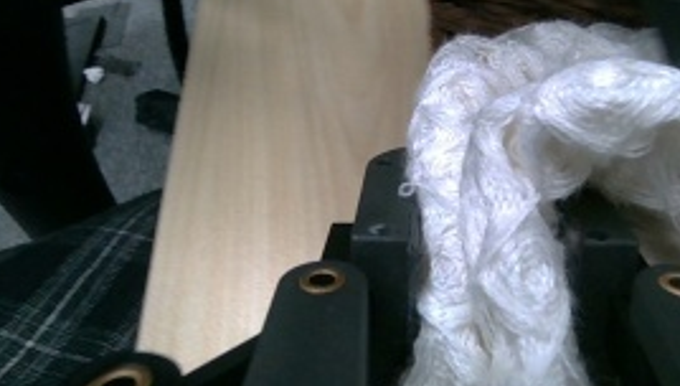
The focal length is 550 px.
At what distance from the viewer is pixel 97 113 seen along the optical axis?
107.6cm

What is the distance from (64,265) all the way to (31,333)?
2.9cm

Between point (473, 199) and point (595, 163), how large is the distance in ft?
0.058

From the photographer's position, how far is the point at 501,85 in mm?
82

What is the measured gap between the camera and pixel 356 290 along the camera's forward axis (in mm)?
69

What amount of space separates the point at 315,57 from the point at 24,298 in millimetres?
143

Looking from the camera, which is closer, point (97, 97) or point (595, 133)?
point (595, 133)

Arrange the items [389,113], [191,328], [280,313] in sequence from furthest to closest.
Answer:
[389,113]
[191,328]
[280,313]

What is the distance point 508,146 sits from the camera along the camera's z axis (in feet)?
0.246

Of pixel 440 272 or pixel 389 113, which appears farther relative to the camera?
pixel 389 113

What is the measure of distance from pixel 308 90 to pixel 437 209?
139 mm

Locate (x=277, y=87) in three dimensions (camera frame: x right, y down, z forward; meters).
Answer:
(-0.023, -0.040, 0.214)

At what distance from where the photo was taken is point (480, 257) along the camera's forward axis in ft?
0.243

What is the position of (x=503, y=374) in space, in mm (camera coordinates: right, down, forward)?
(21, 23, 71)

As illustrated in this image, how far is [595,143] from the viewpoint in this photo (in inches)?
2.66

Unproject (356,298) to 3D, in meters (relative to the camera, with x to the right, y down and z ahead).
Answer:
(0.002, 0.013, 0.068)

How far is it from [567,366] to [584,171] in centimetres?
2.6

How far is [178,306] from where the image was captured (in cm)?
17.3

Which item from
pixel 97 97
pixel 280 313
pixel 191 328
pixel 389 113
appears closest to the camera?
pixel 280 313

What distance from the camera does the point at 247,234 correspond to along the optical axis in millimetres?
182

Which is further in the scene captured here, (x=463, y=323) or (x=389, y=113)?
(x=389, y=113)

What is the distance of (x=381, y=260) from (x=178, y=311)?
113 millimetres

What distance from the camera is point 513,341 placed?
0.070 meters
